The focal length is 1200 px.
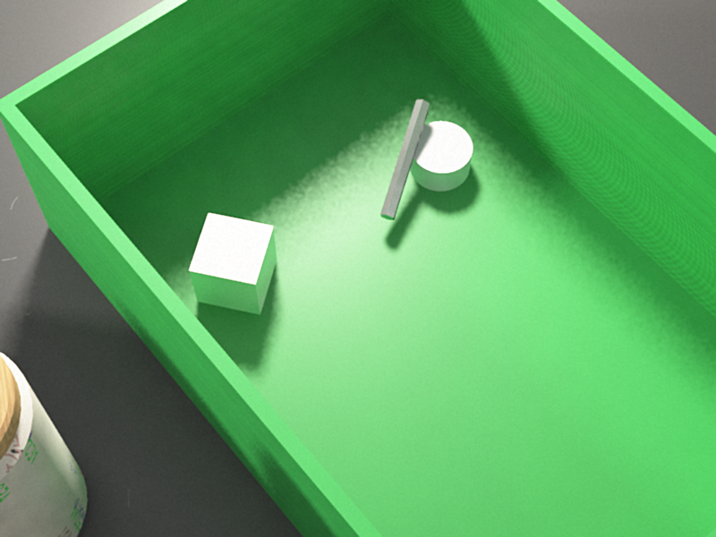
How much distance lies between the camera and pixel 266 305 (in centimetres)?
67.2

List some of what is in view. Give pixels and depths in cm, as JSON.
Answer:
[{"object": "block", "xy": [234, 263], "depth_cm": 64.3}]

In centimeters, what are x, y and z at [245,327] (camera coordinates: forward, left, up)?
(66.5, 6.2, -3.2)

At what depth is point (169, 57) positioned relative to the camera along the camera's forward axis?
65.0 cm

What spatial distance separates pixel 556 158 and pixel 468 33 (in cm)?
9.0

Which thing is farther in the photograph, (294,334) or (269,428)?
(294,334)

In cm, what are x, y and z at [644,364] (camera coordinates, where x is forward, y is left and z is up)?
(65.5, -15.6, -5.2)

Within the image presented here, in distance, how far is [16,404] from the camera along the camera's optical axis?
49.8cm

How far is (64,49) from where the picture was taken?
761mm

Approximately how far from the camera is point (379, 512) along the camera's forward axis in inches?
24.23

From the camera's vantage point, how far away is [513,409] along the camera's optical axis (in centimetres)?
64.2

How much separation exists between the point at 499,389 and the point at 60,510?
23.6 centimetres

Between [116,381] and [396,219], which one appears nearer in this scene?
[116,381]

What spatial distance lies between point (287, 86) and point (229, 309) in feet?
0.51

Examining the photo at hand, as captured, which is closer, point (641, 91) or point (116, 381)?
point (641, 91)

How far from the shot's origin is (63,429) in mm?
640

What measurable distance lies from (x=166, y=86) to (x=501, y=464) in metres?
0.28

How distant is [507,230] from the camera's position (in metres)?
0.69
